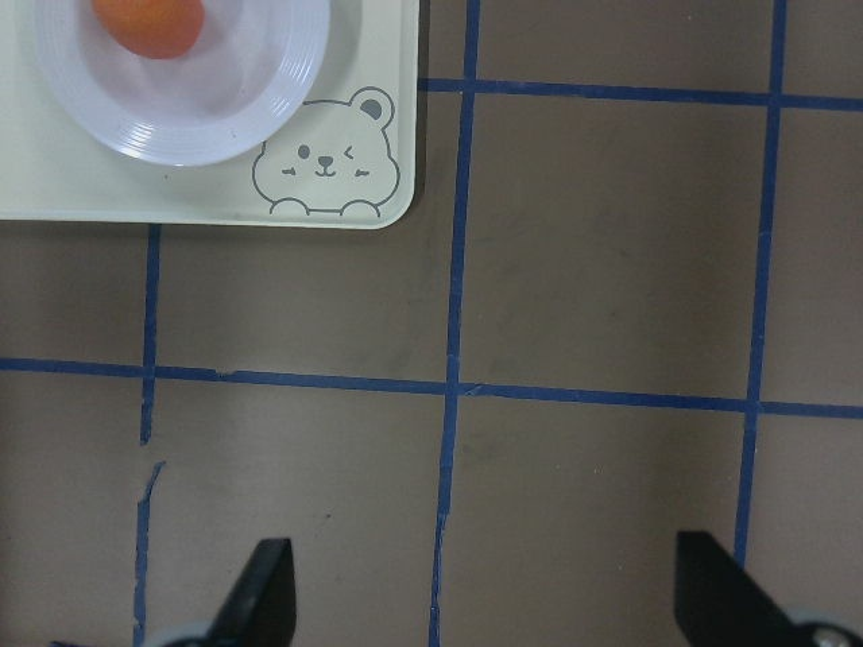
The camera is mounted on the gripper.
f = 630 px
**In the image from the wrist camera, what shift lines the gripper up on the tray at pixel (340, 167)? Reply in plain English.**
Go 87 mm left and 143 mm up.

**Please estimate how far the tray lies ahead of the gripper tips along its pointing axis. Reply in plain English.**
Approx. 352 mm.

